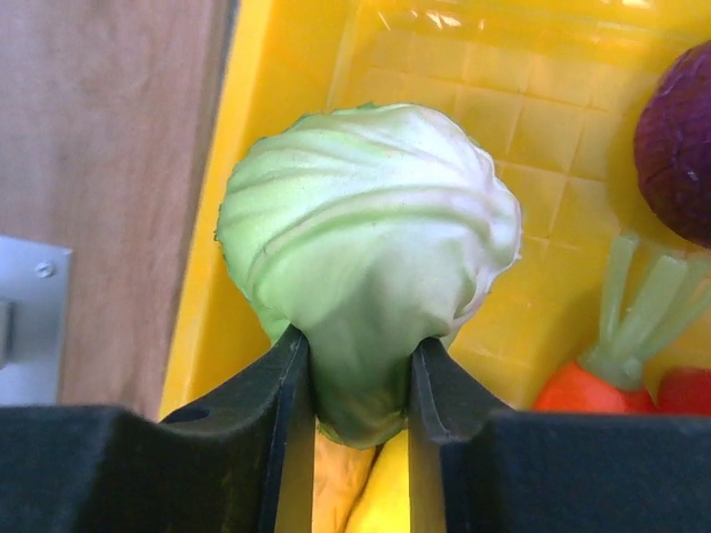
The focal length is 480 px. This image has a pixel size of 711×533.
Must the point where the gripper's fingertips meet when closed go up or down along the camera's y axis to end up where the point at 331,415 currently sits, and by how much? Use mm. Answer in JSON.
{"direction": "down", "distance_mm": 21}

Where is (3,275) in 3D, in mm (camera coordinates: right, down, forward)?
(-180, 5, 258)

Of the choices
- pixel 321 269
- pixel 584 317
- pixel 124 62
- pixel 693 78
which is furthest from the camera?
pixel 124 62

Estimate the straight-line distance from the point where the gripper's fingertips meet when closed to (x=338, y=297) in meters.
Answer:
0.039

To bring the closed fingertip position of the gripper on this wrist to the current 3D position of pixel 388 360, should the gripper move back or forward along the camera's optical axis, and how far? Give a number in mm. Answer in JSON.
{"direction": "back", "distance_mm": 34}

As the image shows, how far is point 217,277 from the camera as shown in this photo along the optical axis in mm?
175

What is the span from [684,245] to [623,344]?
0.055 metres

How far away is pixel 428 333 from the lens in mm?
115

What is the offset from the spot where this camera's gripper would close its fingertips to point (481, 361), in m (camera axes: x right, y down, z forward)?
(0.050, 0.023, 0.055)

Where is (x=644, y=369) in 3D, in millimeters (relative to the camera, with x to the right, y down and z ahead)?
(107, 38, 171)

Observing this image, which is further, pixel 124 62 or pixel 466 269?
pixel 124 62

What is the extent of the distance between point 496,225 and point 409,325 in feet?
0.112

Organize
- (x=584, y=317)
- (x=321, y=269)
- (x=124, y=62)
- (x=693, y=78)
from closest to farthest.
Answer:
1. (x=321, y=269)
2. (x=693, y=78)
3. (x=584, y=317)
4. (x=124, y=62)

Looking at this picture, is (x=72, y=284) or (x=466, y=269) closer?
(x=466, y=269)

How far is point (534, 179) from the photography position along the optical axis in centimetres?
19.5

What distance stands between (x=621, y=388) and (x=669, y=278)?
0.041m

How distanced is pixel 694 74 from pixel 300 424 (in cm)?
15.5

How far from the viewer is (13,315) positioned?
0.846ft

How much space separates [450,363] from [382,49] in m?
0.158

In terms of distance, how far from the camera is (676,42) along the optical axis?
17.7 centimetres

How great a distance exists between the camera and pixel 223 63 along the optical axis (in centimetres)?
22.7

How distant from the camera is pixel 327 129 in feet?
0.401

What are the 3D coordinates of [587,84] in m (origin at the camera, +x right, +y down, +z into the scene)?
(0.094, -0.073, 0.188)

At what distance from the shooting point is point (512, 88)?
7.69 inches

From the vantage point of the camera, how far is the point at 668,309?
0.153 meters

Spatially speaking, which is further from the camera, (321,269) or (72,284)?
(72,284)

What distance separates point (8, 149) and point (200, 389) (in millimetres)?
177
